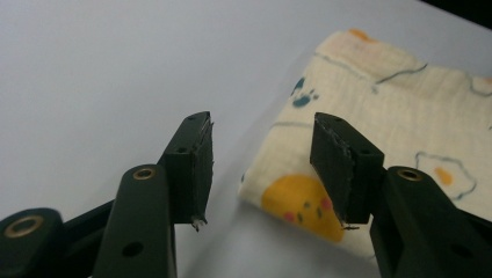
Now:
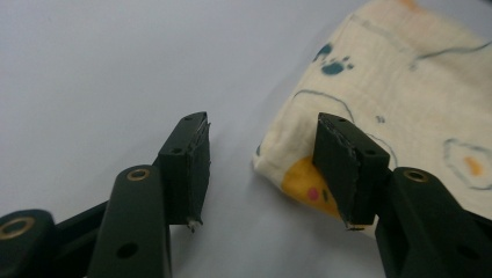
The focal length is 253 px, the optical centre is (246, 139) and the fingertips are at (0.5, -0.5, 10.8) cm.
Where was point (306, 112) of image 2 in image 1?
[281, 141]
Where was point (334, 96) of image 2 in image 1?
[303, 125]
